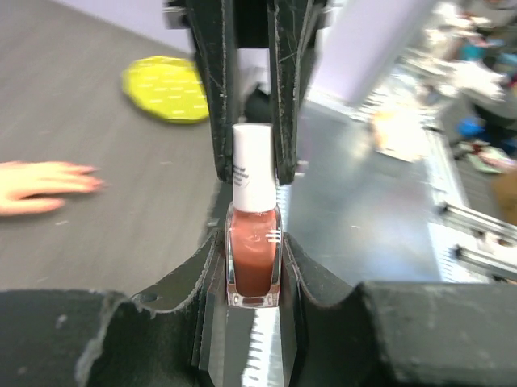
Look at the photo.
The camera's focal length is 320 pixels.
<question>How much distance lies between the bottle at (254, 221) and the white cap at (254, 168), point to point?</question>
<answer>My estimate is 1.8 centimetres.</answer>
<question>Quick check: width of the white cap?</question>
<answer>I'd say 1.4 centimetres.</answer>
<question>Actual length of the white cap, please.</question>
<answer>About 3.0 centimetres, I think.</answer>
<question>What's the physical length of the bottle?</question>
<answer>Roughly 6.7 centimetres.</answer>
<question>I'm about to grab the bottle. How wide is it?</question>
<answer>I'd say 1.9 centimetres.</answer>
